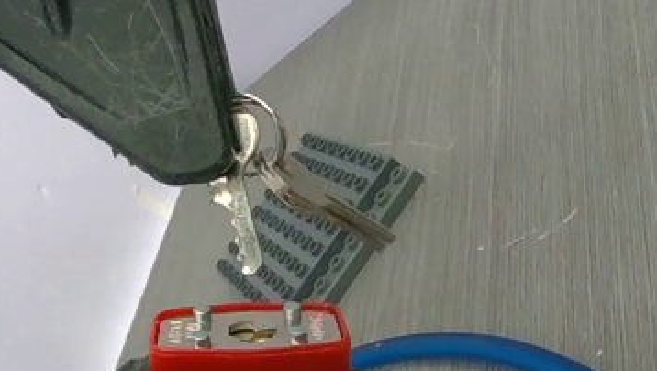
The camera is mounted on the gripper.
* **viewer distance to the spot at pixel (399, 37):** 0.633 meters.
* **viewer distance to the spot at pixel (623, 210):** 0.349 meters.
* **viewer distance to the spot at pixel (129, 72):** 0.134 meters.
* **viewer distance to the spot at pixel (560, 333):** 0.332 meters.
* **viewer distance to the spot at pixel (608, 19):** 0.440 meters.
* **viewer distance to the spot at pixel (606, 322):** 0.319 meters.
